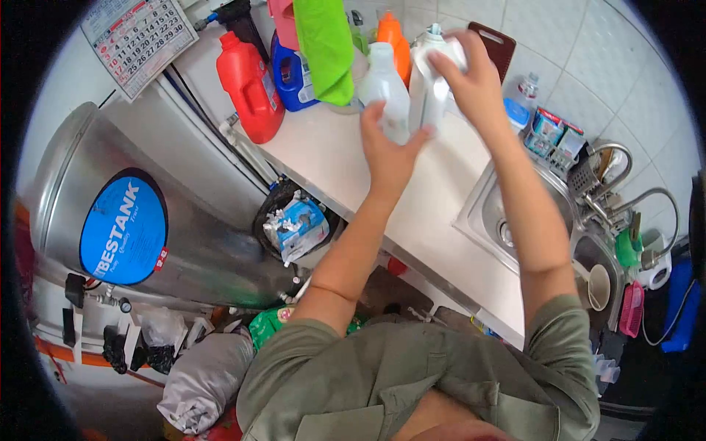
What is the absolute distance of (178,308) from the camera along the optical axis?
901 millimetres

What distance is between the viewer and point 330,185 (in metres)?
0.783

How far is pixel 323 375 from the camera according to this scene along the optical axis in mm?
184

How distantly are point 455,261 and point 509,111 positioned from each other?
1.544 ft

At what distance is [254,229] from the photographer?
0.952 m

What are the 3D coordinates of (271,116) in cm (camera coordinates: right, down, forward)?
(-27.7, -34.3, 59.6)

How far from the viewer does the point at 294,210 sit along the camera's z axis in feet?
3.357

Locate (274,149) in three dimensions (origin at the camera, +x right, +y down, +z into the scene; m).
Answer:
(-0.305, -0.275, 0.716)

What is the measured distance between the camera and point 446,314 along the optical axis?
1.188m

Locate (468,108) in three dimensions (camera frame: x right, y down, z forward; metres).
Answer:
(0.114, -0.128, 0.199)

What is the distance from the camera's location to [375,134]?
28.1 centimetres

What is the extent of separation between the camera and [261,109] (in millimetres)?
552

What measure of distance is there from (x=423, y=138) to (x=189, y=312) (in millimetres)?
1425

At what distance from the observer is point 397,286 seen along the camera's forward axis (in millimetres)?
1242

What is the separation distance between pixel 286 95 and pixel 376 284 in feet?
3.363
